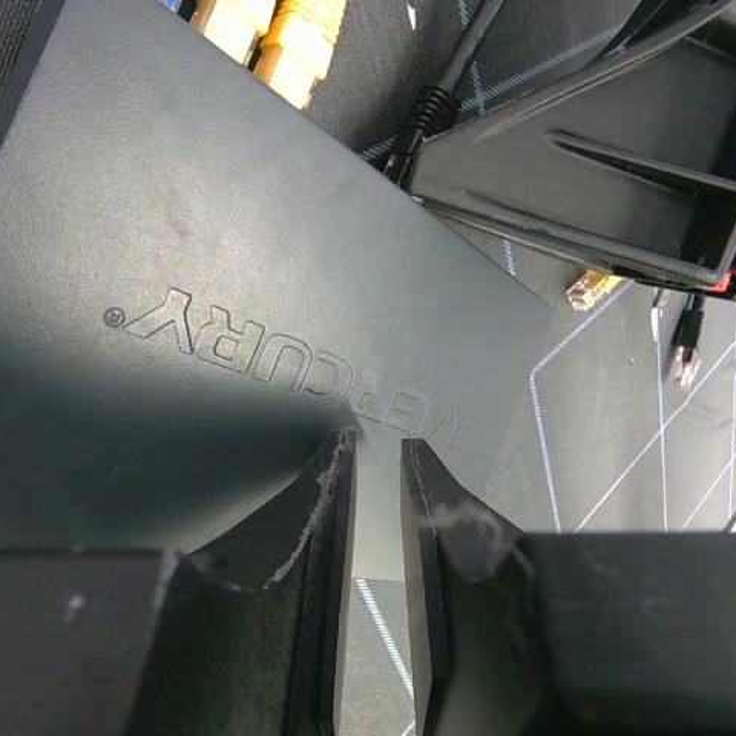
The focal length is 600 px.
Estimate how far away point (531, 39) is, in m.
0.199
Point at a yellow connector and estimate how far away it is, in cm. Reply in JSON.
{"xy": [298, 45], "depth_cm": 12.9}
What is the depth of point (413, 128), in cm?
16.1
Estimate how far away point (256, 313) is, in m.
0.127
